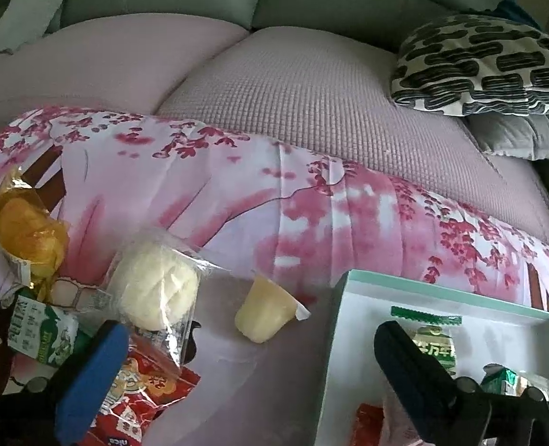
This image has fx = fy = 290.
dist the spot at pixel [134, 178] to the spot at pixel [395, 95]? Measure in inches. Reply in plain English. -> From the spot at pixel [134, 178] to the spot at pixel [395, 95] it is 15.4 in.
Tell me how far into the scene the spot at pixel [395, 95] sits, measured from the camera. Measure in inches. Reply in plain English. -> The spot at pixel [395, 95] appears at a camera distance of 15.8 in.
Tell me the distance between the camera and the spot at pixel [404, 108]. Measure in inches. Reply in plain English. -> The spot at pixel [404, 108] has a depth from the camera of 15.8 in.
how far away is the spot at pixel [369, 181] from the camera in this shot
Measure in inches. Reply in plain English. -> From the lens, the spot at pixel [369, 181] is about 11.8 in away.
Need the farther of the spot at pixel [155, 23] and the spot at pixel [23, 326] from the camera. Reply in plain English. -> Seen from the camera, of the spot at pixel [155, 23] and the spot at pixel [23, 326] the further one is the spot at pixel [155, 23].
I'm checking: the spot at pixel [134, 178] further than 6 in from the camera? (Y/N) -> Y
